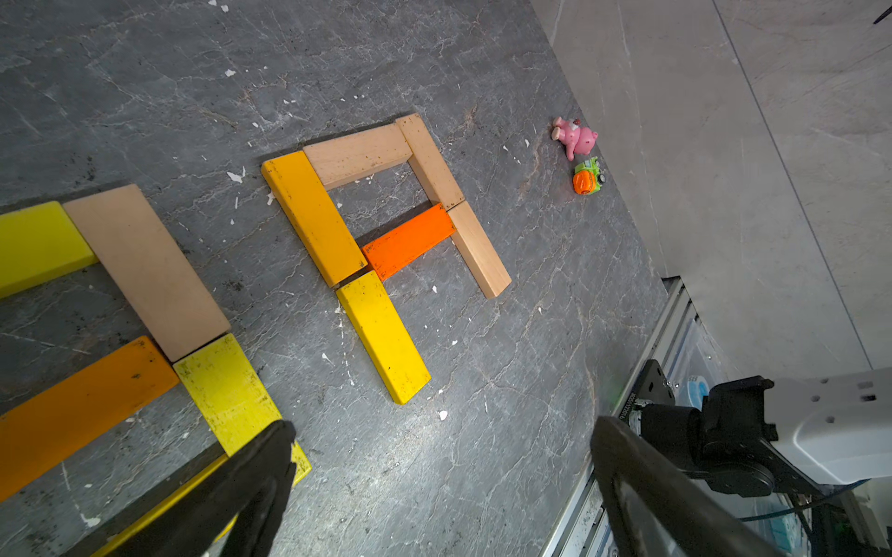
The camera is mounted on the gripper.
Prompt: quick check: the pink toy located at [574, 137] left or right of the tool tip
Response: right

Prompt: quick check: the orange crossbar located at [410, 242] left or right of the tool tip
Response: left

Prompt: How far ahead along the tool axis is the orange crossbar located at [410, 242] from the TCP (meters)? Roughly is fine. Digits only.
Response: 0.18

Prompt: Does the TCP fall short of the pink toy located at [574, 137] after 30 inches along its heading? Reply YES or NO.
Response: NO

